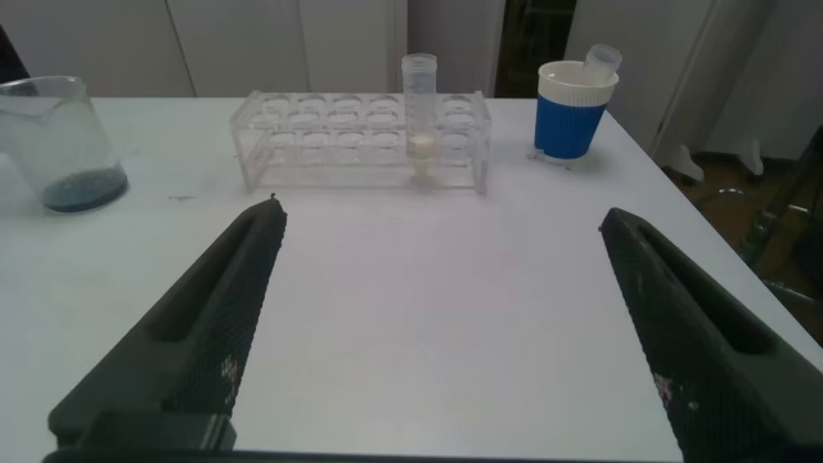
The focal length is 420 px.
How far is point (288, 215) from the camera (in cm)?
38.6
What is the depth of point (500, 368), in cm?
26.4
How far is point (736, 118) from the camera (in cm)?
169.9
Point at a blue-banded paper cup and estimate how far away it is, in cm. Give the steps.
Location: (572, 100)
Edges: (572, 161), (579, 62)
Apparent size = √((579 − 572)² + (161 − 62)²) = 99 px
Real size ≈ 10.5 cm
Depth = focal length × real size / apparent size = 420 × 10.5 / 99 = 44.5 cm
